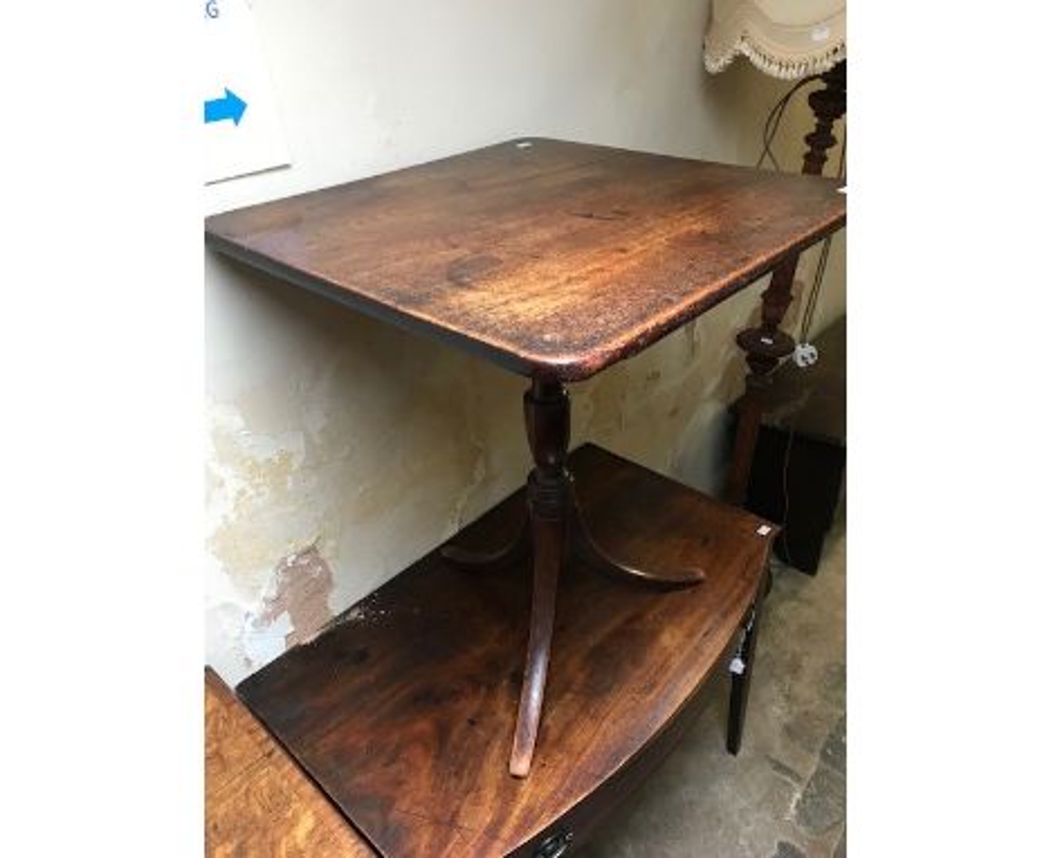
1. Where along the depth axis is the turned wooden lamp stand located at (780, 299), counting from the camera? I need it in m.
1.9 m
